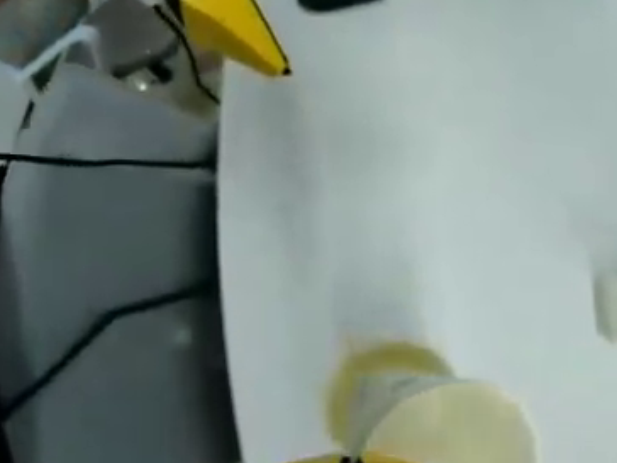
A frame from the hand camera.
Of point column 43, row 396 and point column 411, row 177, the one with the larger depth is point column 411, row 177.
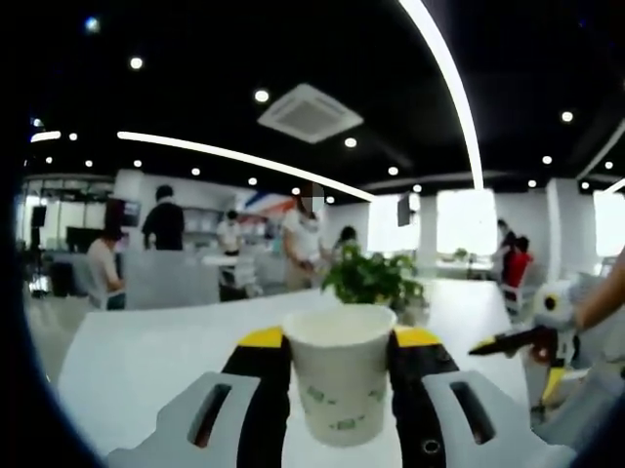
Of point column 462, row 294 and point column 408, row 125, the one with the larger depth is point column 408, row 125.
